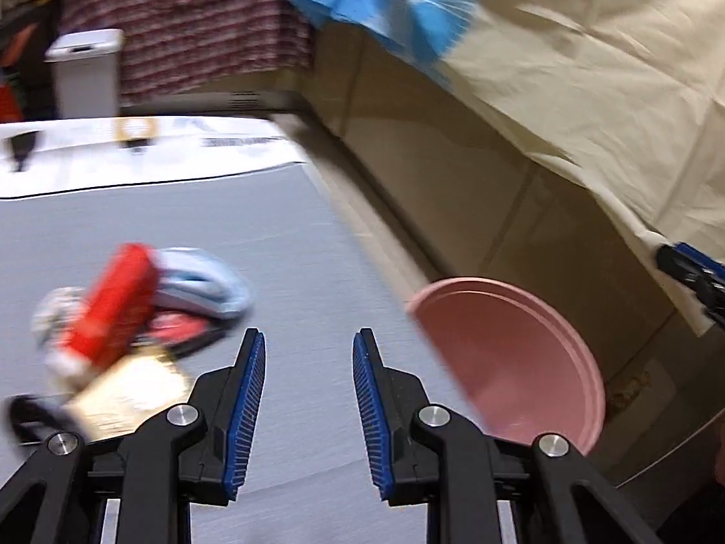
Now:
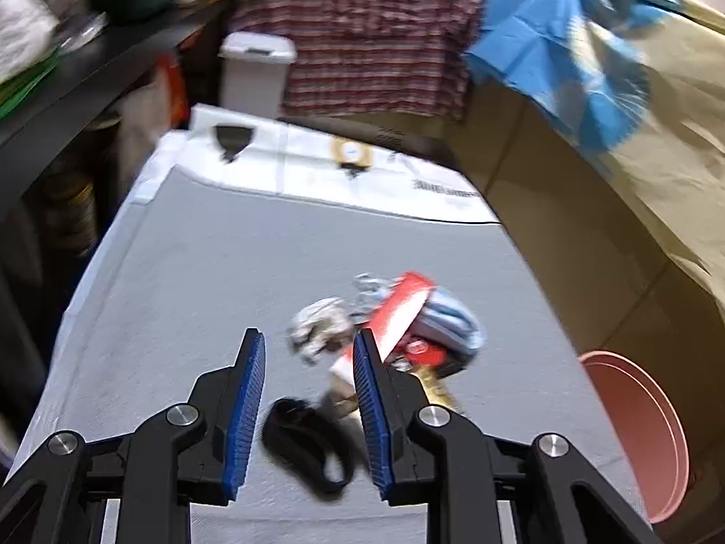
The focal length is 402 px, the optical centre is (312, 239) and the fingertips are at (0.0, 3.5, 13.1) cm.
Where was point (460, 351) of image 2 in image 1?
[218, 317]
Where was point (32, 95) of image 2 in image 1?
out of view
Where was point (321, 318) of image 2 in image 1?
[54, 308]
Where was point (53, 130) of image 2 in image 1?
out of view
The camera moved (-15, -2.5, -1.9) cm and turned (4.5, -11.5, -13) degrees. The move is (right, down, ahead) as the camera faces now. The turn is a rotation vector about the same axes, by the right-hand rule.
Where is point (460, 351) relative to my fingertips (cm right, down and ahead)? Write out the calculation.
Match in image 1: (218, 317)
Lens distortion: too large to triangulate
Depth ≈ 31.7 cm
Right of the camera ≈ 12.7 cm
Down from the camera ≈ 9.6 cm
From the fingertips = (right, down, depth) - fingertips = (12.7, 9.6, 31.7) - (0.0, 3.5, 13.1) = (12.7, 6.1, 18.6) cm
Between the fingers? no
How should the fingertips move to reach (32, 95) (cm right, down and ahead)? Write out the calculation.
Match in image 1: out of view, so can't triangulate
Depth ≈ 21.6 cm
Right of the camera ≈ -19.5 cm
Down from the camera ≈ -10.0 cm
From the fingertips = (right, down, depth) - fingertips = (-19.5, -10.0, 21.6) - (0.0, 3.5, 13.1) = (-19.5, -13.5, 8.5) cm
Between the fingers? no
